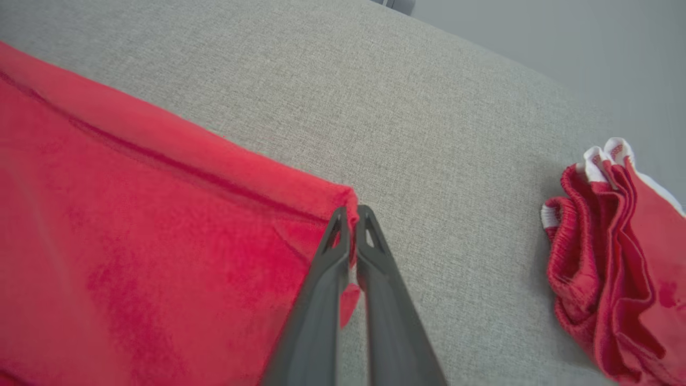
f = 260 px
Prompt: In this image, is the point at (124, 17) over 15 cm away from the camera?
a) Yes
b) No
Response: a

Prompt: Does the point at (166, 119) sit beyond the 10 cm mark from the camera?
a) No
b) Yes
Response: b

Prompt: Camera distance of the point at (100, 130)?
a) 22 cm
b) 16 cm
Response: b

